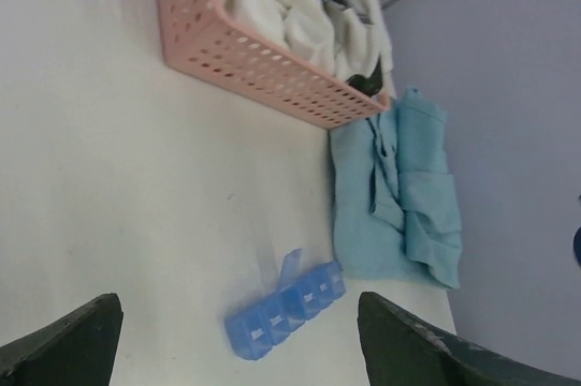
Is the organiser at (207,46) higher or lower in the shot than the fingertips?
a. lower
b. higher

b

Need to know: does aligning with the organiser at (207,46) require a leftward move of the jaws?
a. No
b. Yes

b

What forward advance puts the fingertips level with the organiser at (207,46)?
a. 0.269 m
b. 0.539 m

a

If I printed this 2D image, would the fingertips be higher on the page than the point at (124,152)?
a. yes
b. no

b

